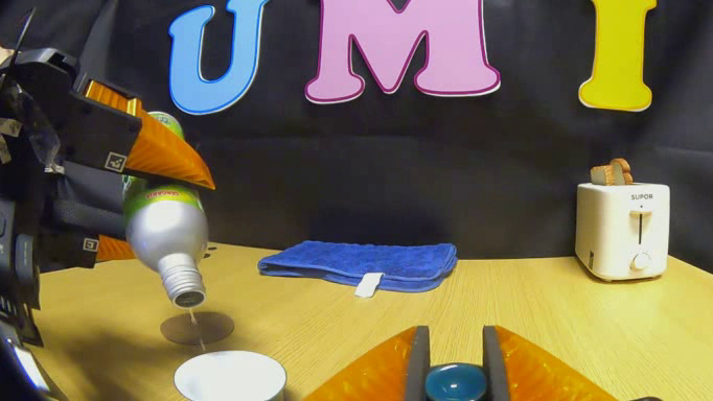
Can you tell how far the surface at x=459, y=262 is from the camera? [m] around 0.682 metres
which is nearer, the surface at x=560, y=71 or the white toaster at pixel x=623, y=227 the white toaster at pixel x=623, y=227
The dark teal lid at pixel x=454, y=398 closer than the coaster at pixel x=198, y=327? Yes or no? yes
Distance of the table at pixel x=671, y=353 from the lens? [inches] around 7.1 inches
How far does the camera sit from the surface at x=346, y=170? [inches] around 28.2 inches
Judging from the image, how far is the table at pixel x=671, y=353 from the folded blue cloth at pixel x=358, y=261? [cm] around 56.3 centimetres
